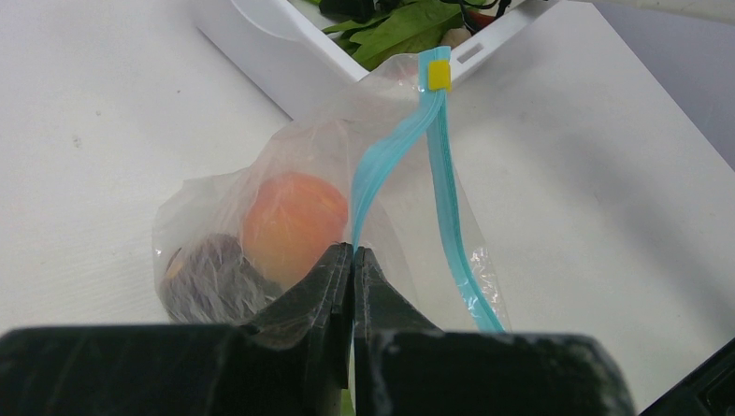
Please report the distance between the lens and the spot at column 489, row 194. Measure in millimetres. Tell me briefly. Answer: Roughly 464 mm from the viewpoint.
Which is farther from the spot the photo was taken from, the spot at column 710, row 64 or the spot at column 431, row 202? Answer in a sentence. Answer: I think the spot at column 710, row 64.
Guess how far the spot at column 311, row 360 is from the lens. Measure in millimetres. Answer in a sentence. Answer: Its depth is about 62 mm.
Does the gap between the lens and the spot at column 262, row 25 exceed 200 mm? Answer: Yes.
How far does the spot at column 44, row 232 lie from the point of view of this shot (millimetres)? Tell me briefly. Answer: 318 mm.
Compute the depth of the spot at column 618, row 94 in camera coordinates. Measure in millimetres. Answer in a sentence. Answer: That's 628 mm.
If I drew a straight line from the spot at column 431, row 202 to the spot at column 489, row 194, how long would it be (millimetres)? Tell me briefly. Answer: Close to 78 mm.
